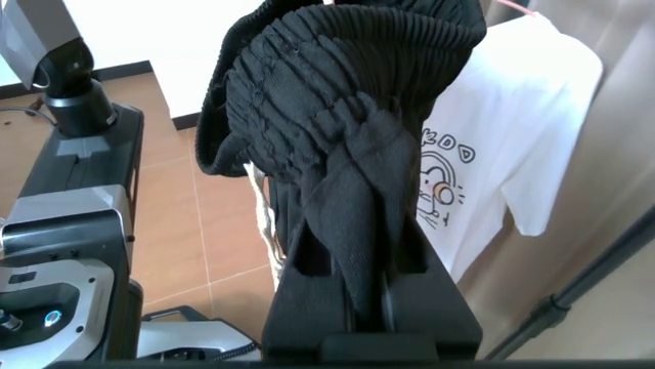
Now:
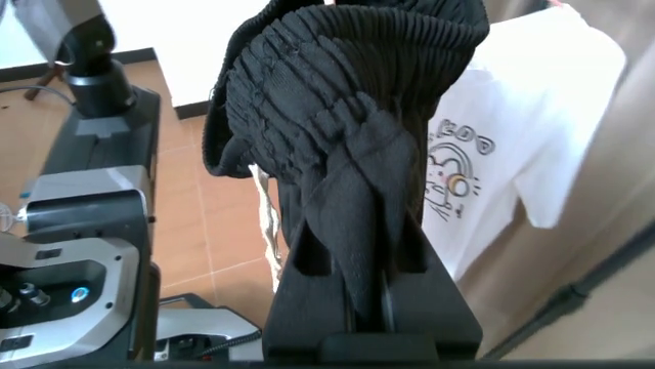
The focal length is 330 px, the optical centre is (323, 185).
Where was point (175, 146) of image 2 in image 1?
[173, 157]
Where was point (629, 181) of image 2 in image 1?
[616, 186]
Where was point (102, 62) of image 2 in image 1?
[81, 82]
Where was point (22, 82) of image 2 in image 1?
[21, 99]
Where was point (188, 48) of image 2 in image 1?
[184, 60]
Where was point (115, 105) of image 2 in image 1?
[95, 124]
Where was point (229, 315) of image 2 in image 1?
[224, 327]
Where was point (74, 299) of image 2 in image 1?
[46, 323]
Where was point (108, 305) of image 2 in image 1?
[79, 329]
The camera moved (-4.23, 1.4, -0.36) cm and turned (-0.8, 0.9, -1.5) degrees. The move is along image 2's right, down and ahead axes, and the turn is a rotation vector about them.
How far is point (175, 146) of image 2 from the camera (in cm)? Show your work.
In image 1: (173, 157)
Lens distortion: small
With the camera's turn undone = (173, 157) rotated by (0.8, -0.9, 1.5) degrees = (167, 148)
Parallax in x = 167 − 175 = -8 px, too small to triangulate
Depth by eye ≈ 182.4 cm
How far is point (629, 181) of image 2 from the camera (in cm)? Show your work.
In image 1: (616, 186)
Lens distortion: too large to triangulate
Depth by eye ≈ 55.9 cm
